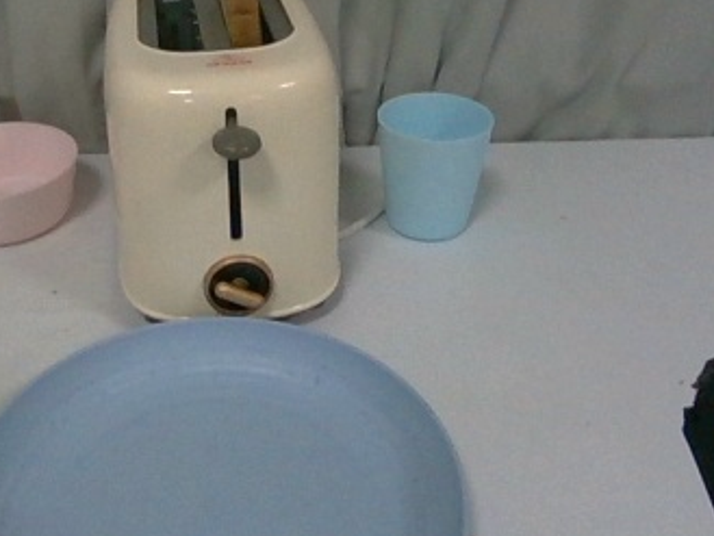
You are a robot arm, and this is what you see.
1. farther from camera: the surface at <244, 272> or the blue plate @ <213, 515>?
Probably the surface at <244, 272>.
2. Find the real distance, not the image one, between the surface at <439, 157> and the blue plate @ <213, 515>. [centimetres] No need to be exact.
Around 27 centimetres.
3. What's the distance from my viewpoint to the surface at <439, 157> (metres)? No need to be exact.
Close to 0.56 metres.
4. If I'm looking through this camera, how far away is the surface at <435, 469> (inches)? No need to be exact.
Around 17 inches.
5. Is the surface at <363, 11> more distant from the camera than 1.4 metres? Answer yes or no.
No.
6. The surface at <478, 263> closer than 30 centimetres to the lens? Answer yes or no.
No.
